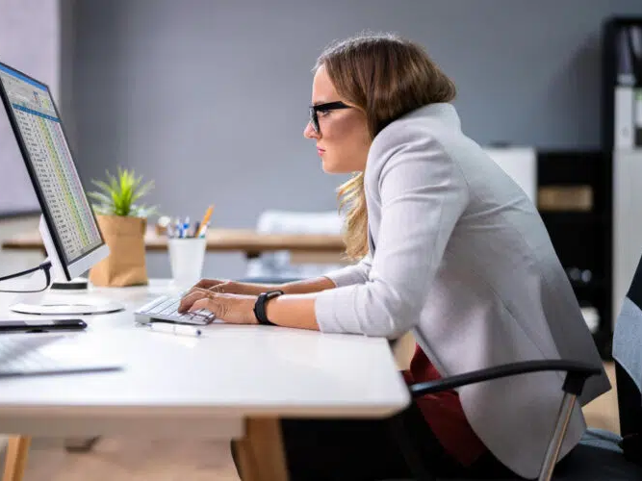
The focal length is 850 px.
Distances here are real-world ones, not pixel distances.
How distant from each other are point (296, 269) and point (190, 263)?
8.54 feet

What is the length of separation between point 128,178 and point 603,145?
3410 millimetres

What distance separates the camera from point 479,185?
4.51 ft

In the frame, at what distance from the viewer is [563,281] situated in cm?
141

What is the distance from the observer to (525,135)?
5.17 meters

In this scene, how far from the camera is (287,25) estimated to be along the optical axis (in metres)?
5.19

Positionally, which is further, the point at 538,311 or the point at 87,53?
the point at 87,53

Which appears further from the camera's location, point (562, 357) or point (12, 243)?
point (12, 243)

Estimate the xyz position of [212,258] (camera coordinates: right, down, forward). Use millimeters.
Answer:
(-681, 111, 5325)

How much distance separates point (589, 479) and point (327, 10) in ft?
14.1

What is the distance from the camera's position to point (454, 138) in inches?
54.7

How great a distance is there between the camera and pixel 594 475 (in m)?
1.27

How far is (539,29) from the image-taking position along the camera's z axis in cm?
511

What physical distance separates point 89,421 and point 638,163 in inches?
168

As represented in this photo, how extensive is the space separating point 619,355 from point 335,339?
512mm

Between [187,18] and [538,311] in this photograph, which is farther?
[187,18]

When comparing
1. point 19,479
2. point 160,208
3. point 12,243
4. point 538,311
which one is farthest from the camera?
point 160,208

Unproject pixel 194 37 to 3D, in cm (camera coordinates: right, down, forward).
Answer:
(-77, -124, 520)

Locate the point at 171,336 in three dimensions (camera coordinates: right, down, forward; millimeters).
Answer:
(-231, 149, 1320)

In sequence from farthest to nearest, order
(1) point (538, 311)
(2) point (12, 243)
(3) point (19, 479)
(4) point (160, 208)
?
(4) point (160, 208) > (2) point (12, 243) > (3) point (19, 479) > (1) point (538, 311)

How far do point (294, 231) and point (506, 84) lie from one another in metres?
1.62

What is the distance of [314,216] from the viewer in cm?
500

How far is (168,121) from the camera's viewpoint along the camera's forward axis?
523cm
